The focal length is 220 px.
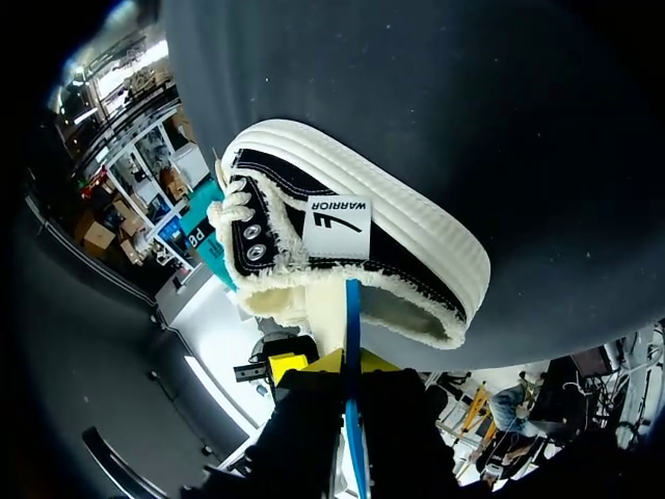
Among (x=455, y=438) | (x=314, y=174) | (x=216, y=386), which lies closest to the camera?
(x=314, y=174)

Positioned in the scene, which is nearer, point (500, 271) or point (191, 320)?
point (500, 271)

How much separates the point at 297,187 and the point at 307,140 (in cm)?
3.6

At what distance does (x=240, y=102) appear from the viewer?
160 millimetres

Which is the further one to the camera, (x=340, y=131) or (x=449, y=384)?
(x=449, y=384)

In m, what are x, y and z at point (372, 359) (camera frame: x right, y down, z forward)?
(0.012, 0.043, 0.093)

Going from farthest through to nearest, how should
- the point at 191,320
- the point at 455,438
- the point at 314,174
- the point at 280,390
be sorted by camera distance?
1. the point at 191,320
2. the point at 455,438
3. the point at 314,174
4. the point at 280,390

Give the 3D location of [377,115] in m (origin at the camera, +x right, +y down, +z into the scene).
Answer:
(0.016, -0.079, 0.096)

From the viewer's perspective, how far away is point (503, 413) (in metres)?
1.127

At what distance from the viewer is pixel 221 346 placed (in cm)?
279.8

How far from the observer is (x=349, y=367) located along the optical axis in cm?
9.0

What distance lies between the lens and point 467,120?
6.7 cm

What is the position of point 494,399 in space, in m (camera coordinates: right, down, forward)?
(1.223, 1.120, 1.251)

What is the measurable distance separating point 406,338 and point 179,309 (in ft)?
12.348

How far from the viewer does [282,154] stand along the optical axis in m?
0.127

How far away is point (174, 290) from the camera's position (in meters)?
2.855

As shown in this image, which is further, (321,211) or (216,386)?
(216,386)

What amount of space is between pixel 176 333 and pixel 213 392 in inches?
44.45

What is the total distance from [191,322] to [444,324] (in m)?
3.800

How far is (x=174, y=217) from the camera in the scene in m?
2.166

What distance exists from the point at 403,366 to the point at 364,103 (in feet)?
1.651

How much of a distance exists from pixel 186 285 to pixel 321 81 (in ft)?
13.098

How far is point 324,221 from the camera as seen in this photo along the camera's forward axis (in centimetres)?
10.5
